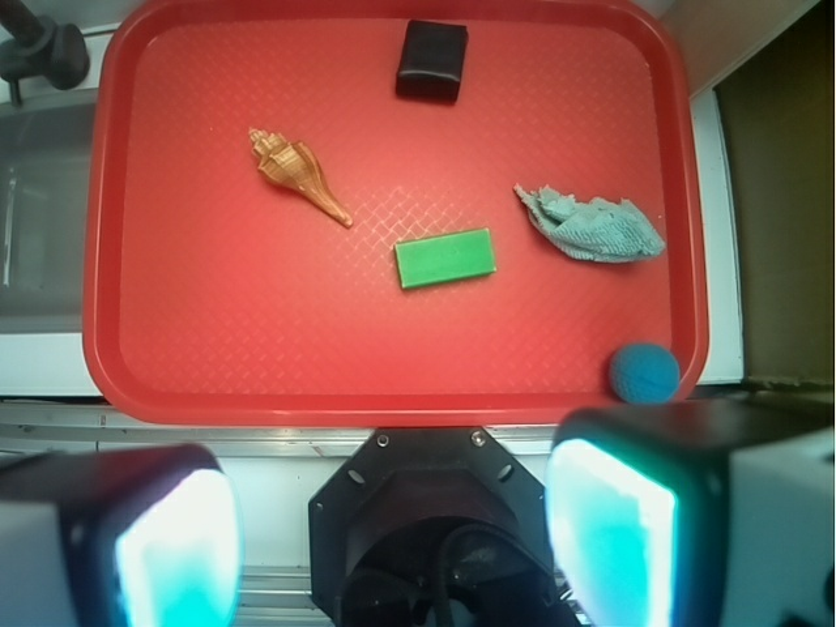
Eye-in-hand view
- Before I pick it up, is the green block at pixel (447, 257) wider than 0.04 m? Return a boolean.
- false
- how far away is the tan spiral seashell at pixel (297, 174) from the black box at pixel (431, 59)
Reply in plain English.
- The real-world distance between the black box at pixel (431, 59) and the tan spiral seashell at pixel (297, 174) is approximately 0.120 m.
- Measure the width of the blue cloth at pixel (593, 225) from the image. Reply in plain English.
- The estimated width of the blue cloth at pixel (593, 225) is 0.041 m.
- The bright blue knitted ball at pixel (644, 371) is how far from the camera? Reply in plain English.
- The bright blue knitted ball at pixel (644, 371) has a depth from the camera of 0.254 m.
